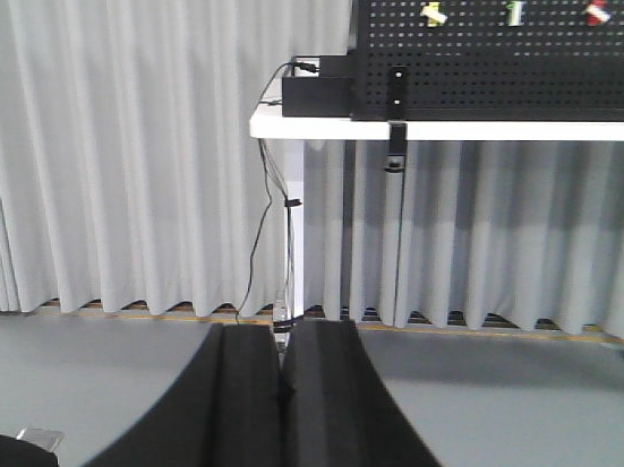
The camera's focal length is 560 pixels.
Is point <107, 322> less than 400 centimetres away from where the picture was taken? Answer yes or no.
yes

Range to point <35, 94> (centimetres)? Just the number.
169.5

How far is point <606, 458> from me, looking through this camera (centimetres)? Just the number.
142.0

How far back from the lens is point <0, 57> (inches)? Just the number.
65.6

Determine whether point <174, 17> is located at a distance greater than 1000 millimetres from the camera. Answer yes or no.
yes

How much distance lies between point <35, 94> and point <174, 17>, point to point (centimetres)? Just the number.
51.5

